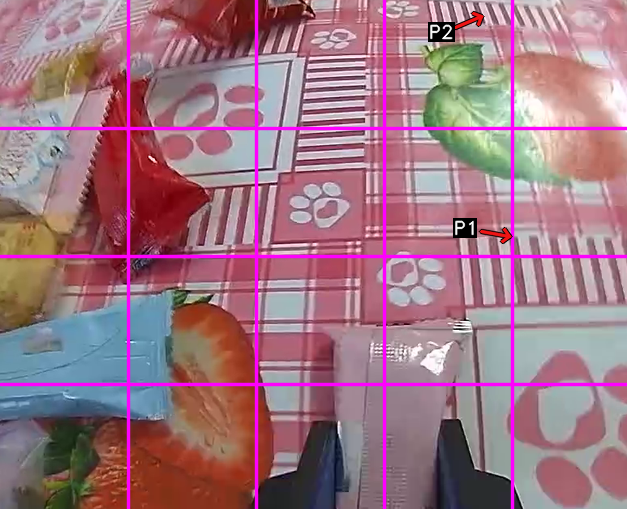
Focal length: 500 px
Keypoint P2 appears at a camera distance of 8 in.
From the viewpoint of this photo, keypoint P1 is 6 in away.
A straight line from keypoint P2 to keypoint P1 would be 5 in long.
